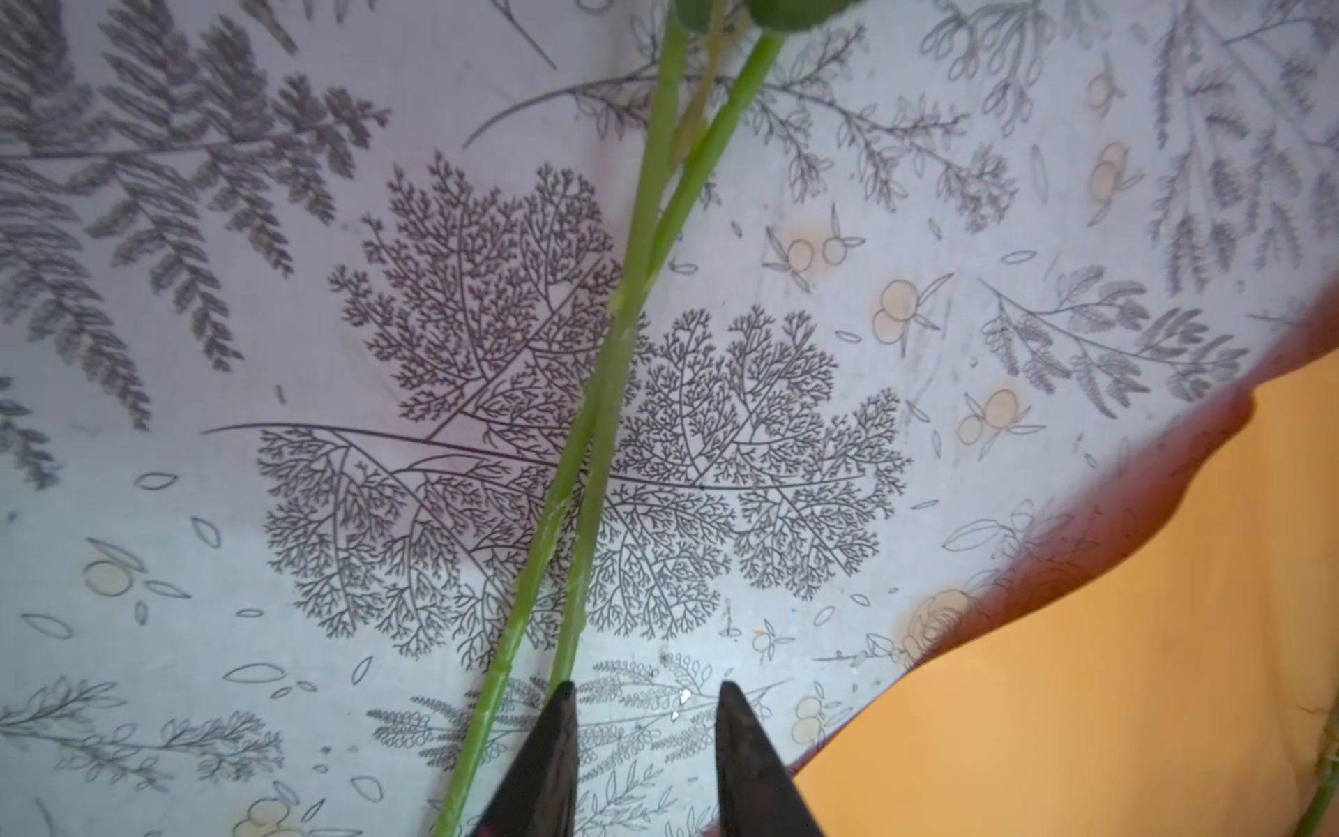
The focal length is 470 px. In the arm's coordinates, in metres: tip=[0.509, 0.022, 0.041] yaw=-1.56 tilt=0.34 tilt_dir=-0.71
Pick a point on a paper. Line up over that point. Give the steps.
Paper: at (1011, 231)
Spot straight below the gripper: (620, 625)
Offset right in the image ≈ 0.104 m
Offset up in the image ≈ 0.093 m
Image right, in the arm's axes = (cos(yaw), sin(yaw)) = (cos(-1.56), sin(-1.56)) = (0.011, -1.000)
Image up, in the arm's axes = (-sin(yaw), cos(yaw)) = (1.000, 0.011)
Move = offset right × image right + offset up × image up = 0.104 × (0.011, -1.000) + 0.093 × (1.000, 0.011) = (0.094, -0.103) m
New position = tip + move = (0.509, 0.022) + (0.094, -0.103) = (0.603, -0.081) m
Distance to move = √(0.094² + (-0.103)²) = 0.139 m
Lined up before the move (within 0.02 m)? 0.139 ≥ 0.02, so no
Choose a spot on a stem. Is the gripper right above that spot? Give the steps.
Stem: at (704, 158)
Spot straight below the gripper: (620, 625)
Offset right in the image ≈ 0.018 m
Offset up in the image ≈ 0.103 m
Image right, in the arm's axes = (cos(yaw), sin(yaw)) = (cos(-1.56), sin(-1.56)) = (0.011, -1.000)
Image up, in the arm's axes = (-sin(yaw), cos(yaw)) = (1.000, 0.011)
Move = offset right × image right + offset up × image up = 0.018 × (0.011, -1.000) + 0.103 × (1.000, 0.011) = (0.103, -0.017) m
New position = tip + move = (0.509, 0.022) + (0.103, -0.017) = (0.612, 0.005) m
Distance to move = √(0.103² + (-0.017)²) = 0.104 m
Lined up (within 0.02 m)? 0.104 ≥ 0.02, so no
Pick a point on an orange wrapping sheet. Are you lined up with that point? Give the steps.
Orange wrapping sheet: at (1132, 713)
Spot straight below the gripper: (620, 625)
Offset right in the image ≈ 0.203 m
Offset up in the image ≈ -0.067 m
Image right, in the arm's axes = (cos(yaw), sin(yaw)) = (cos(-1.56), sin(-1.56)) = (0.011, -1.000)
Image up, in the arm's axes = (-sin(yaw), cos(yaw)) = (1.000, 0.011)
Move = offset right × image right + offset up × image up = 0.203 × (0.011, -1.000) + (-0.067) × (1.000, 0.011) = (-0.065, -0.204) m
New position = tip + move = (0.509, 0.022) + (-0.065, -0.204) = (0.444, -0.182) m
Distance to move = √((-0.065)² + (-0.204)²) = 0.214 m
Lined up (within 0.02 m)? 0.214 ≥ 0.02, so no
